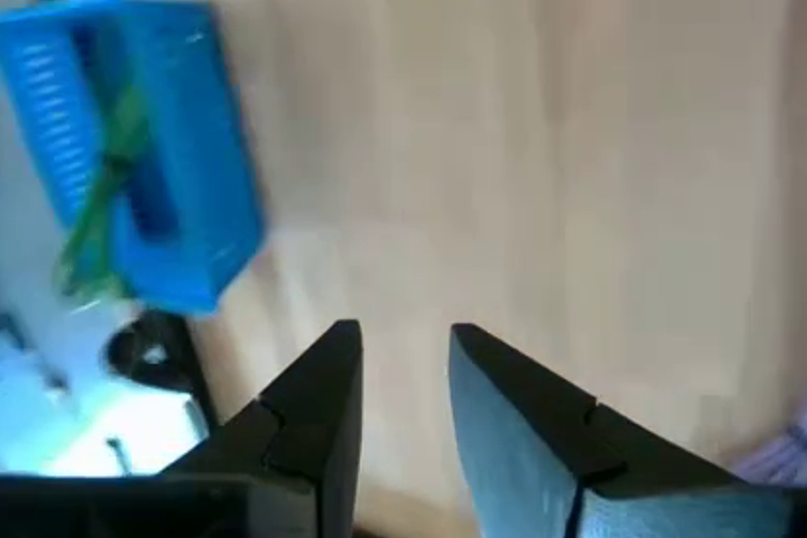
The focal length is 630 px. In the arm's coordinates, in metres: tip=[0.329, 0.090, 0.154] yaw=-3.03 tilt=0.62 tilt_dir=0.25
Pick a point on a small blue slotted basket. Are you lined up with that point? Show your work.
Small blue slotted basket: at (186, 217)
Going straight down, the gripper lands at: (630, 160)
Gap right in the image ≈ -0.174 m
Gap up in the image ≈ -0.042 m
Image right, in the arm's axes = (cos(yaw), sin(yaw)) = (cos(-3.03), sin(-3.03)) = (-0.994, -0.111)
Image up, in the arm's axes = (-sin(yaw), cos(yaw)) = (0.111, -0.994)
Move = gap right × image right + gap up × image up = -0.174 × (-0.994, -0.111) + (-0.042) × (0.111, -0.994) = (0.168, 0.061) m
Target = tip + move = (0.329, 0.090) + (0.168, 0.061) = (0.497, 0.151) m
Distance to move = √(0.168² + 0.061²) = 0.179 m
Lined up (within 0.02 m)? 0.179 ≥ 0.02, so no
